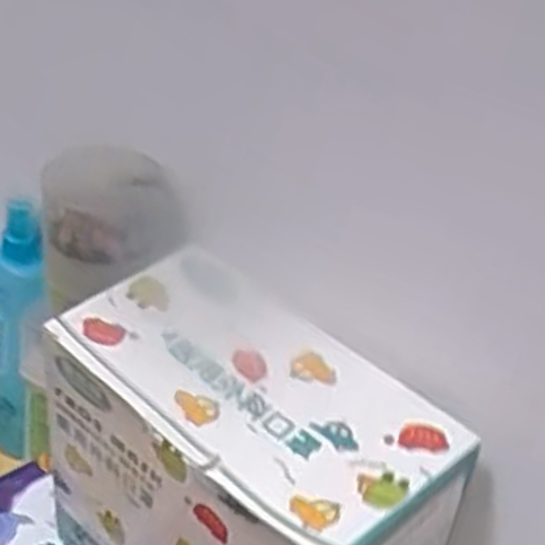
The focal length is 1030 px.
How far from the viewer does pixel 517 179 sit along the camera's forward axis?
340 millimetres

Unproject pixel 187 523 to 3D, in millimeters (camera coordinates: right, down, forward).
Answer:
(-38, 113, 454)

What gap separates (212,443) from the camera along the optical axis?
44.5 cm

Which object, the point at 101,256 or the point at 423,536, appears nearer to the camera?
the point at 423,536

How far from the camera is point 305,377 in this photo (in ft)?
1.565

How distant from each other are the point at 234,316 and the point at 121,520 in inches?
4.64

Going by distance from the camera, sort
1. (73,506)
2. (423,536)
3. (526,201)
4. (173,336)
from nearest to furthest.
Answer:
(526,201) < (423,536) < (173,336) < (73,506)

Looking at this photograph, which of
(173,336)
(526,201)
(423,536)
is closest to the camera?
(526,201)

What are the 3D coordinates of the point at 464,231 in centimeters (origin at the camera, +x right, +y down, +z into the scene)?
(7.0, -1.5, 38.5)

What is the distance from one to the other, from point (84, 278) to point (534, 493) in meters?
0.248

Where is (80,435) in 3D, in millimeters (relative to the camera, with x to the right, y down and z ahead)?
(-96, 81, 504)

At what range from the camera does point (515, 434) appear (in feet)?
1.443

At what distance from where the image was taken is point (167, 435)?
1.458 feet

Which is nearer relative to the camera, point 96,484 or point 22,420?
point 96,484

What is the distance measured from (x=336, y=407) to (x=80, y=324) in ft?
0.425

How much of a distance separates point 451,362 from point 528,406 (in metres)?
0.037

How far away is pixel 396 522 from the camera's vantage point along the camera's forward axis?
40.7cm

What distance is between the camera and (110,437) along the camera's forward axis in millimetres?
479

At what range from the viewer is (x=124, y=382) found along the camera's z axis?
46.4 cm

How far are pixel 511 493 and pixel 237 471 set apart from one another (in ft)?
0.408

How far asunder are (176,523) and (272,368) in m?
0.085

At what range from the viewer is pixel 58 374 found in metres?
0.494

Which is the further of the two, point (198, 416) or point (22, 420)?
point (22, 420)
